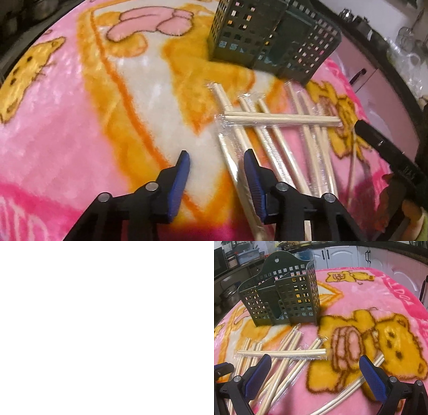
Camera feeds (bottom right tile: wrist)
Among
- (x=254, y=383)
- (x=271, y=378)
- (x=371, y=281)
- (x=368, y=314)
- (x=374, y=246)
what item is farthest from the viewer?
(x=374, y=246)

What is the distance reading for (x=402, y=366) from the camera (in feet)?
0.41

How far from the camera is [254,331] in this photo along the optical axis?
24.4cm

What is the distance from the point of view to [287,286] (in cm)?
17.8

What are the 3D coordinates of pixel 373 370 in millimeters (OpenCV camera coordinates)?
(46, 36, 81)

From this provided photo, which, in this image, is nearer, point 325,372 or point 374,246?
point 325,372

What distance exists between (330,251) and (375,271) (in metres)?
0.93

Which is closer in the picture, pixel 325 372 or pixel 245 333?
pixel 325 372

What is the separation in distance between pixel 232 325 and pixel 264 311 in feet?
0.65

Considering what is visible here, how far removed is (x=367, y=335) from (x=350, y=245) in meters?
1.36

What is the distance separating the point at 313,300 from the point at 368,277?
0.31 meters

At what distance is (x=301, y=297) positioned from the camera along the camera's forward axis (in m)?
0.19

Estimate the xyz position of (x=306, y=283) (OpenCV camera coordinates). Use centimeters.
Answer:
(-2.4, -7.5, 17.1)

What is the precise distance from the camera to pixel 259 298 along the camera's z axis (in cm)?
19.7

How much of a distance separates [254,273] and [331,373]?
1841 mm

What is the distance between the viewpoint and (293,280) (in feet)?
0.55

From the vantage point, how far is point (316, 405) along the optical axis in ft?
0.38

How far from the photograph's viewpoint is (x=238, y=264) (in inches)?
30.33

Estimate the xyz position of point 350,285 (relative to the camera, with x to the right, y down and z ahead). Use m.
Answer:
(0.104, -0.147, 0.354)

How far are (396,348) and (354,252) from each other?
4.502 feet

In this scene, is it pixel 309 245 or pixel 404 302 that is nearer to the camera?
pixel 404 302

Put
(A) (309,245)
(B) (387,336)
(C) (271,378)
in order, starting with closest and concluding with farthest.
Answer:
(C) (271,378) → (B) (387,336) → (A) (309,245)

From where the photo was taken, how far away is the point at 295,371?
0.501 feet
